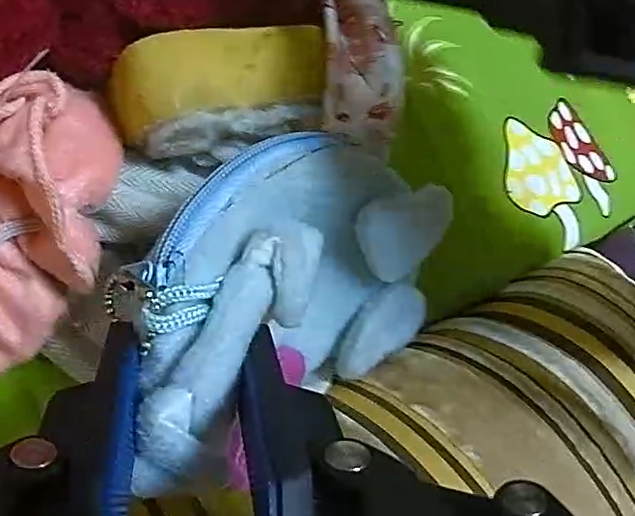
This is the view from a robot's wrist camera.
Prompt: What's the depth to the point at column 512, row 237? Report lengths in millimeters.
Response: ~263 millimeters

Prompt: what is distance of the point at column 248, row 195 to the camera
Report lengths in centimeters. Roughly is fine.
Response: ~13 centimeters

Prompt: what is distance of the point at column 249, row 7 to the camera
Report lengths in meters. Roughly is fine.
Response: ~0.15 meters

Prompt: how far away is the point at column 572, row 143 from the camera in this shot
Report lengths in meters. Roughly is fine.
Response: ~0.32 meters

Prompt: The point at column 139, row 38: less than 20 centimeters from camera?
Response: yes

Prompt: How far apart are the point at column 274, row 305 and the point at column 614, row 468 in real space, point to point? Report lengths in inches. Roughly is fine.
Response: ~5 inches

